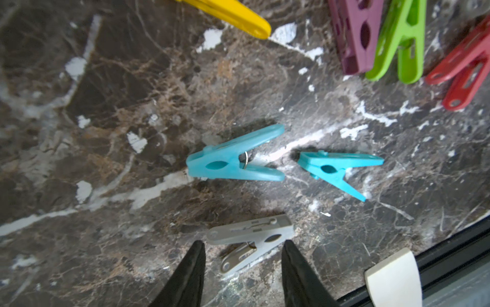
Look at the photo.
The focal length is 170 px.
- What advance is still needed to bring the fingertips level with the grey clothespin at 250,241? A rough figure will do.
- Ignoring sideways offset, the grey clothespin at 250,241 is ahead of the fingertips along the tool axis by 0.01 meters.
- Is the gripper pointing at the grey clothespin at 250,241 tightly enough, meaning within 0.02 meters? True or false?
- true
